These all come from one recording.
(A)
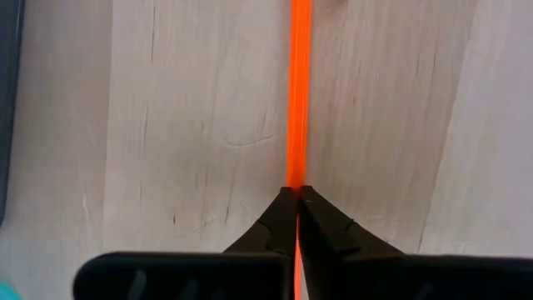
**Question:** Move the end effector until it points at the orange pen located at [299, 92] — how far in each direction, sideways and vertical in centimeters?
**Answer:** right by 0.2; up by 4.1

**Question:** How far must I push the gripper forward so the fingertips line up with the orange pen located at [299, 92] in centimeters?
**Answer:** 0.9

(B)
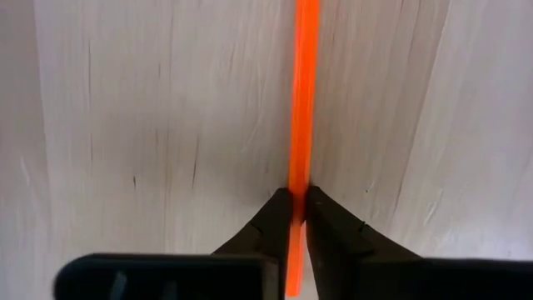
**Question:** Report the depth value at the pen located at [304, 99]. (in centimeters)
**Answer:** 9.0

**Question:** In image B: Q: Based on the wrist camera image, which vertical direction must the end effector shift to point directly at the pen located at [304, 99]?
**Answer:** up

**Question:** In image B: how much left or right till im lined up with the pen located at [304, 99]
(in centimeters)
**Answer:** right by 0.2

